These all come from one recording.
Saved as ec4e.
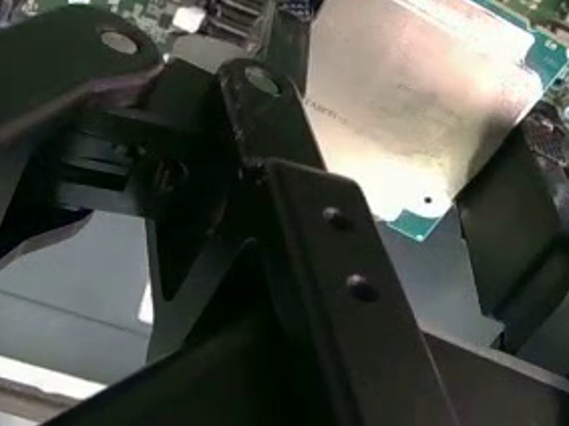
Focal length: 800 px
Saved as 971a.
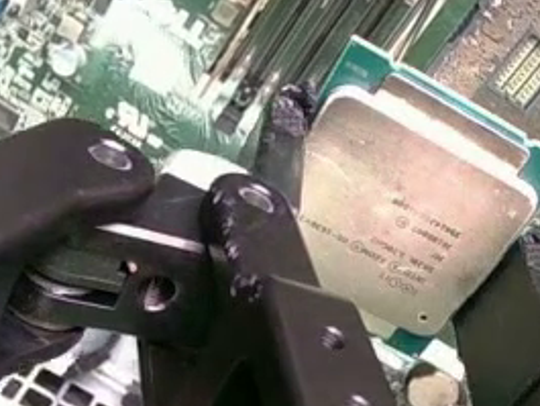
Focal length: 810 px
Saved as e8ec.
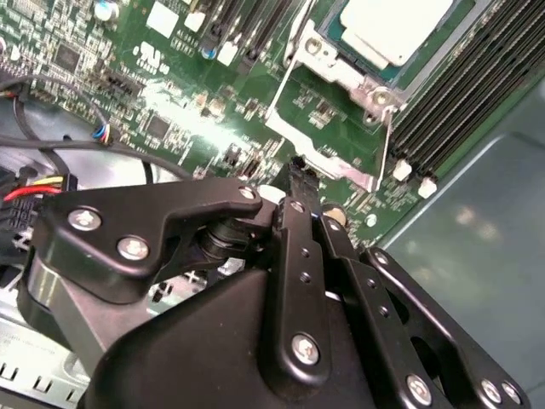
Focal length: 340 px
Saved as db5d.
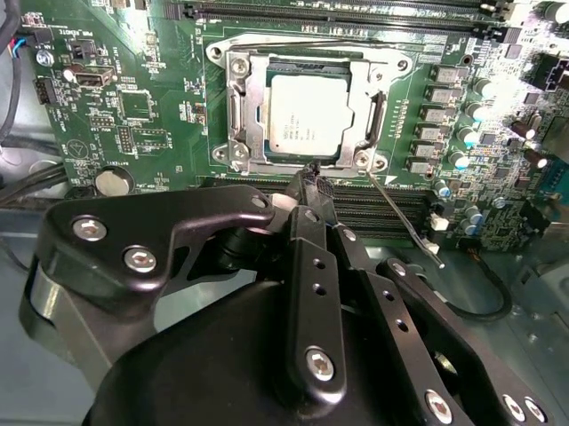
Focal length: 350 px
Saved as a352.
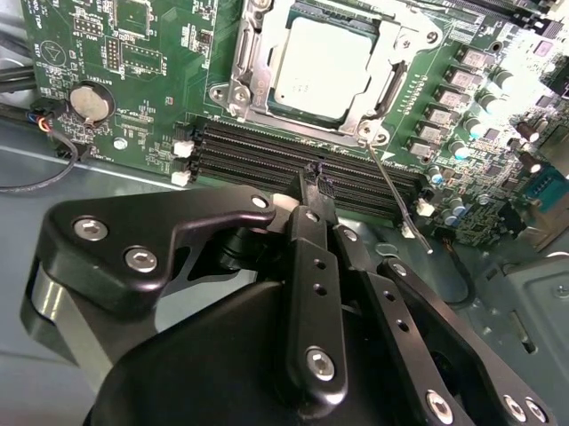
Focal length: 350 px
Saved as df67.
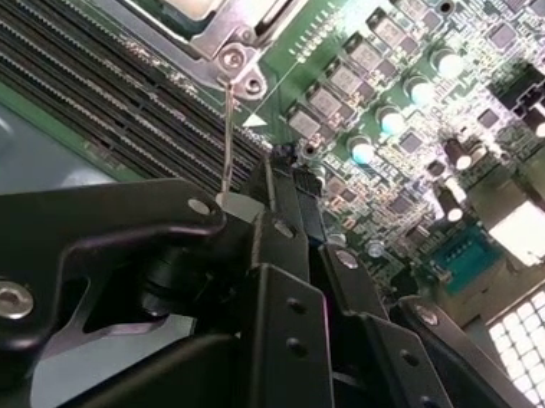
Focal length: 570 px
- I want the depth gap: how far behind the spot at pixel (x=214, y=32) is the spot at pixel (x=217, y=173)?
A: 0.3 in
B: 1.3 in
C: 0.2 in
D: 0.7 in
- B: 1.3 in
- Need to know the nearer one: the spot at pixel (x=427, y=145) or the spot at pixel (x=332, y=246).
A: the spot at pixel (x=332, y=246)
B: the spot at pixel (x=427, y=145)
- A: the spot at pixel (x=332, y=246)
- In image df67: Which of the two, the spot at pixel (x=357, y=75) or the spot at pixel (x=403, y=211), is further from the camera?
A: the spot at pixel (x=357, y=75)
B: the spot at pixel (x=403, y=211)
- B: the spot at pixel (x=403, y=211)
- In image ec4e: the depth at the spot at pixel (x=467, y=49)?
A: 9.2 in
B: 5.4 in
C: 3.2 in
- B: 5.4 in
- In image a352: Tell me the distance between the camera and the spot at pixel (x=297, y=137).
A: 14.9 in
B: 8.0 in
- B: 8.0 in
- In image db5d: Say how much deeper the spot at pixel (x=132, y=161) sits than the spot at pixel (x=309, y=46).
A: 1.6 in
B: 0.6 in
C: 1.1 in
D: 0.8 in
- A: 1.6 in
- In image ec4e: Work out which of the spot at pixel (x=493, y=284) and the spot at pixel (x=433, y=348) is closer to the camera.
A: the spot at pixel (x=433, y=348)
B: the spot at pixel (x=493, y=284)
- A: the spot at pixel (x=433, y=348)
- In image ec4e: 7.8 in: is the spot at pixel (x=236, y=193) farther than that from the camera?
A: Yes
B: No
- B: No
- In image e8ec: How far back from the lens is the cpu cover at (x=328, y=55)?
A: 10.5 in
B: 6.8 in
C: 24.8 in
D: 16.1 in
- B: 6.8 in
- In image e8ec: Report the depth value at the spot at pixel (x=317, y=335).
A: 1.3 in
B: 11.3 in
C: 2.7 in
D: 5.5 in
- C: 2.7 in
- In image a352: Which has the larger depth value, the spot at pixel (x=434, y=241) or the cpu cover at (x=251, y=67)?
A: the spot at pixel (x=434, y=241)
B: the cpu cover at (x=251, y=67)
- A: the spot at pixel (x=434, y=241)
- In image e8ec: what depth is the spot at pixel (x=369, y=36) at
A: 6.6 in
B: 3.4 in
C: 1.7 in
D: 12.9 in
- A: 6.6 in
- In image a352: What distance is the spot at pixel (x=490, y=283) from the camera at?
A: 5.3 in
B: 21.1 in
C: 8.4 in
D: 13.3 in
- C: 8.4 in
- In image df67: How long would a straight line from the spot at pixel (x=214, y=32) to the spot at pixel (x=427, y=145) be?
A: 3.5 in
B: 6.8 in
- A: 3.5 in
